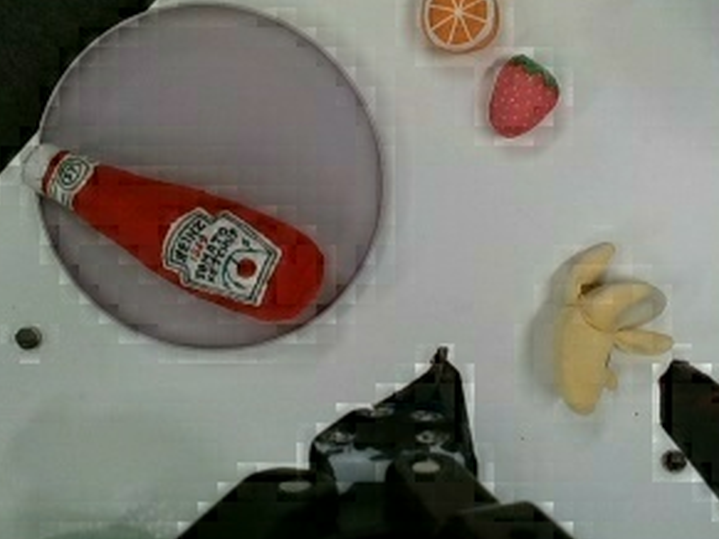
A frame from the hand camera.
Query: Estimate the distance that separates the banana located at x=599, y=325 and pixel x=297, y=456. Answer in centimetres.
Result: 25.0 centimetres
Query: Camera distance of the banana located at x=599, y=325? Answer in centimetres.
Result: 56.6 centimetres
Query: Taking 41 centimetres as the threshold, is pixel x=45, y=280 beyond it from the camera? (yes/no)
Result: yes
